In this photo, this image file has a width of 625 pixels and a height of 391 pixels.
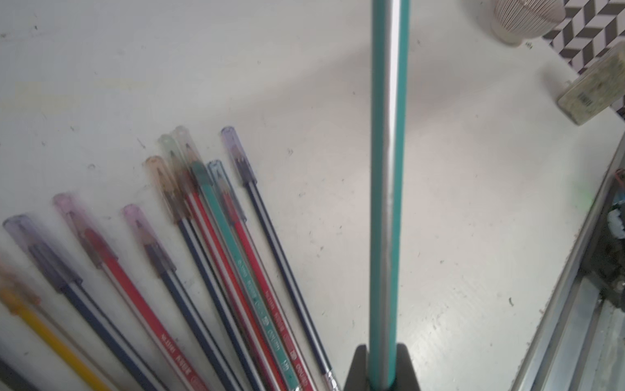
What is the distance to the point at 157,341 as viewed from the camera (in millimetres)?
176

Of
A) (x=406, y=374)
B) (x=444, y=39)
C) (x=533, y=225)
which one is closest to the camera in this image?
(x=406, y=374)

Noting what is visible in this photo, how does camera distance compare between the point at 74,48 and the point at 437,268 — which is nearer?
the point at 437,268

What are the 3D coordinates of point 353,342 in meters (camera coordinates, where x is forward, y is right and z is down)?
(0.186, 0.029, 0.095)

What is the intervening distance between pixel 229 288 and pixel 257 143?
0.360 ft

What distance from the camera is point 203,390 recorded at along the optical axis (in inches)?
6.58

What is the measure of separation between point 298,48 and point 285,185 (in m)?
0.154

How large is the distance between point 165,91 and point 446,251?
0.869ft

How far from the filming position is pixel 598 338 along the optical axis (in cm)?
20.6

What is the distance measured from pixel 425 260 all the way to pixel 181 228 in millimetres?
184

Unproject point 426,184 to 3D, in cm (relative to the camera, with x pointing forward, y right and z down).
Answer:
(25.2, 11.2, -1.0)

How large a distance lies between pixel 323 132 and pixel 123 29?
18.4 centimetres

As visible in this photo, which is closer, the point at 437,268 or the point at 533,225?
the point at 437,268

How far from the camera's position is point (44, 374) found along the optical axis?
0.167 metres

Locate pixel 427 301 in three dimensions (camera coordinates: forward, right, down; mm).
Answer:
(203, 92, 79)

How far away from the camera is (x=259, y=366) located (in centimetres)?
17.5

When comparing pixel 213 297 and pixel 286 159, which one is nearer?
pixel 213 297

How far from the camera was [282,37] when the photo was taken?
11.91 inches

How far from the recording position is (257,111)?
25.7 centimetres

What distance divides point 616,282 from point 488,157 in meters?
0.174

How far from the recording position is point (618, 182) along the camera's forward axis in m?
0.296

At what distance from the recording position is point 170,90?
252 mm

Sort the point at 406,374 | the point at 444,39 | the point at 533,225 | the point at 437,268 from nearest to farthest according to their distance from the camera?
the point at 406,374
the point at 437,268
the point at 533,225
the point at 444,39
